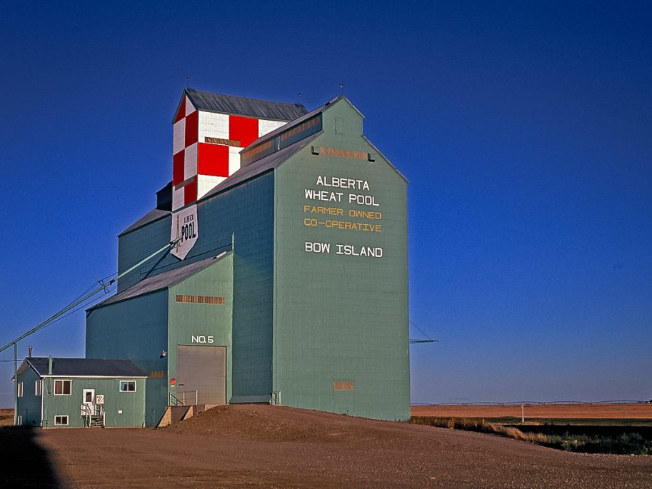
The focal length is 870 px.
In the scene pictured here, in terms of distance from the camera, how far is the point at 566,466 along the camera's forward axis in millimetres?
26169

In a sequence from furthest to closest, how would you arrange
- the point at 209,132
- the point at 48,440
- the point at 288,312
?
the point at 209,132, the point at 288,312, the point at 48,440

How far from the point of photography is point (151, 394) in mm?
54111

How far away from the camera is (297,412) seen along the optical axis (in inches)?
1788

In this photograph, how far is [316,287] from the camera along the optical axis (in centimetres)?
5190

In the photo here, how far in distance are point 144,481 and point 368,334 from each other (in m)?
33.5

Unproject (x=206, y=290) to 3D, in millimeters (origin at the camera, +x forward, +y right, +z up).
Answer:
(54583, -7459, -2902)

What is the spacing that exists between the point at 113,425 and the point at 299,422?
60.2ft

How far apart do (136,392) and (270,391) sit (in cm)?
998

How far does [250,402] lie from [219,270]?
8.69 meters

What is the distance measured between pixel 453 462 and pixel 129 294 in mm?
38219

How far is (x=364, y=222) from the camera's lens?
54.2 meters

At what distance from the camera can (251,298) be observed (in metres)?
52.9

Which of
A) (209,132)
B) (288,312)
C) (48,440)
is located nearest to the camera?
(48,440)

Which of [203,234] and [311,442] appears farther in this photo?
[203,234]

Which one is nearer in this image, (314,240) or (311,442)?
(311,442)

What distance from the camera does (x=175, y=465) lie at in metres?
24.7

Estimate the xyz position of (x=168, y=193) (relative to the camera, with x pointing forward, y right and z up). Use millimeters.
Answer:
(71871, -13002, 4237)

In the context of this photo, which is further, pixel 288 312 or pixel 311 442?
pixel 288 312

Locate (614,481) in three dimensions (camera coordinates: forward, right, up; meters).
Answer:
(22.30, 7.33, -6.03)

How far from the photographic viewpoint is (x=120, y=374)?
5450 cm

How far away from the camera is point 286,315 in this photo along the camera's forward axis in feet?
167

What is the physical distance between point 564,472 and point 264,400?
91.3ft
